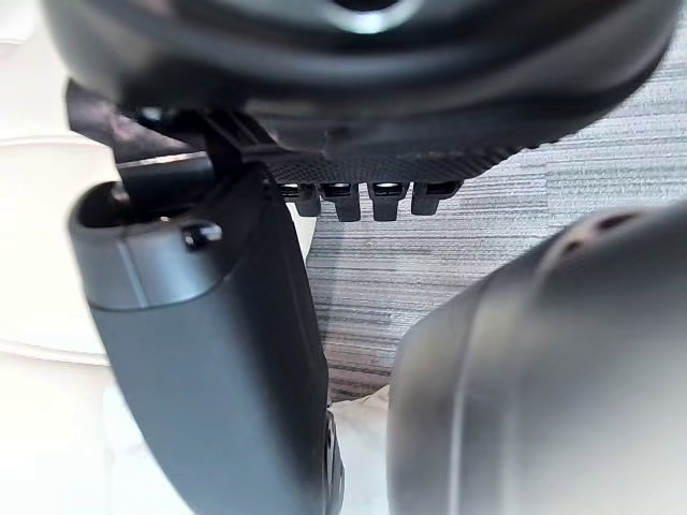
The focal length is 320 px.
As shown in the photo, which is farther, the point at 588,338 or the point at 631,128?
the point at 631,128

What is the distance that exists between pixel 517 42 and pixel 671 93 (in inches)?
30.55

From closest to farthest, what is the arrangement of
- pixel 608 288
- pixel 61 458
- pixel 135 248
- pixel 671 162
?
pixel 135 248 < pixel 608 288 < pixel 61 458 < pixel 671 162

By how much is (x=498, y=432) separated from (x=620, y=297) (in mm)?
37

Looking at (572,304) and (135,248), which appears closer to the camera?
(135,248)

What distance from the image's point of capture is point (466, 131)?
0.185ft

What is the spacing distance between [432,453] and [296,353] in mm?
43

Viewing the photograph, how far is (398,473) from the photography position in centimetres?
8.3

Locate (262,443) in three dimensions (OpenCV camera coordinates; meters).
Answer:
(-0.015, 0.032, 0.057)

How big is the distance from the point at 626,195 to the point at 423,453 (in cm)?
62.9

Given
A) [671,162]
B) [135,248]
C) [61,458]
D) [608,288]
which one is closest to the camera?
[135,248]

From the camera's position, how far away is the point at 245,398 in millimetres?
55

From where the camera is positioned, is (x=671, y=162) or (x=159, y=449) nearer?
(x=159, y=449)

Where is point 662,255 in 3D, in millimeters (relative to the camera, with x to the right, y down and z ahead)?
(72, -2, 74)

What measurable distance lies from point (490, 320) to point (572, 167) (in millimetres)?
605

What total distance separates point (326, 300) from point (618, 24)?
580 mm

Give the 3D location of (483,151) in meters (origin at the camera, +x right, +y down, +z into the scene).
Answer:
(0.027, -0.023, 0.067)

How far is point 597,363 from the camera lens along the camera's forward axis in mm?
61

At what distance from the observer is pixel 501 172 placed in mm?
589

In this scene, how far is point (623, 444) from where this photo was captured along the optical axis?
0.088m

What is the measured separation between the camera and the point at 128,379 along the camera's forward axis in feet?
0.169

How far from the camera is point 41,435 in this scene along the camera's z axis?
22.9 centimetres

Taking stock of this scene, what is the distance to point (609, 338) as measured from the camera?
61 mm
